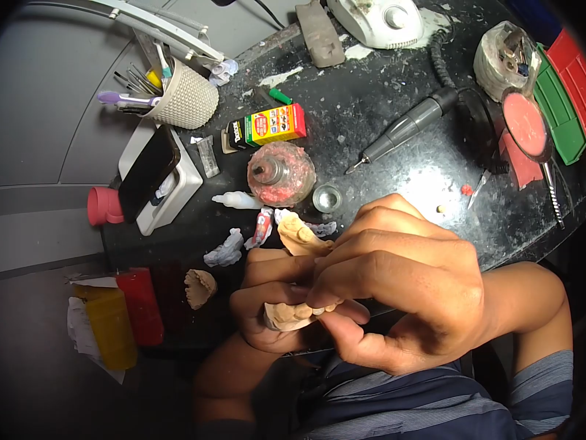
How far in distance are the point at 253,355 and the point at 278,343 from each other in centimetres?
10.2

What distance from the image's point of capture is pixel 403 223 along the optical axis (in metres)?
0.114

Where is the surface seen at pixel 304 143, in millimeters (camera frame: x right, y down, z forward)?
(15, -100, 281)

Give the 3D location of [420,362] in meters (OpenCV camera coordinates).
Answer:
(0.076, 0.082, 0.097)

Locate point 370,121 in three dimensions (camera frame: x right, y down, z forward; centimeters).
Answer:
(9.7, -12.3, 25.0)

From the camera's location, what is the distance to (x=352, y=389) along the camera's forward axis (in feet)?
0.928

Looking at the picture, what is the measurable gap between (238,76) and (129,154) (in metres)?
0.247

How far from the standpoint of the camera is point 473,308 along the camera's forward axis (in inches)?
2.72

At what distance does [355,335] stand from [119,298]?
1.252 ft

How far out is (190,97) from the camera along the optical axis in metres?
0.259

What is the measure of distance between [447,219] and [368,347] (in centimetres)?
19.3

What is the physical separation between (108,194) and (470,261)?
53.6cm

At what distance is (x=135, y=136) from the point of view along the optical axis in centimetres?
32.2

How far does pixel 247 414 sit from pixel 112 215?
1.438 feet

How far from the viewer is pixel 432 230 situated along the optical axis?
10.9 centimetres

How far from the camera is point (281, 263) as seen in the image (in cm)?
14.7

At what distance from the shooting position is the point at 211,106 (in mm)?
306

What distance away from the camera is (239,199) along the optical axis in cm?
25.6
